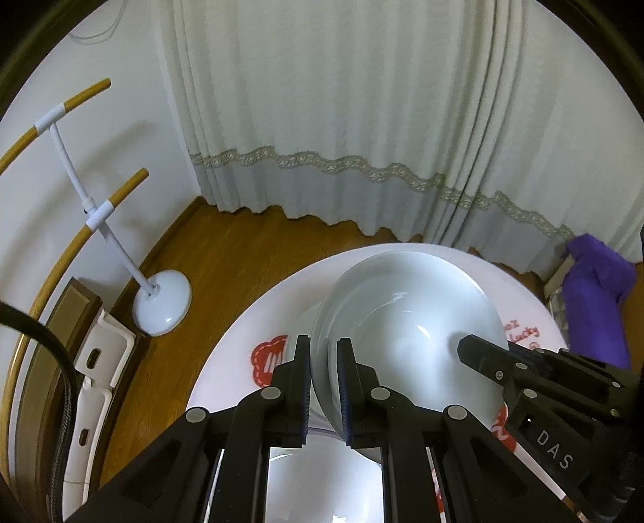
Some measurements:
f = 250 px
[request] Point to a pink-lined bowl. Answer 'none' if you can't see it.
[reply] none
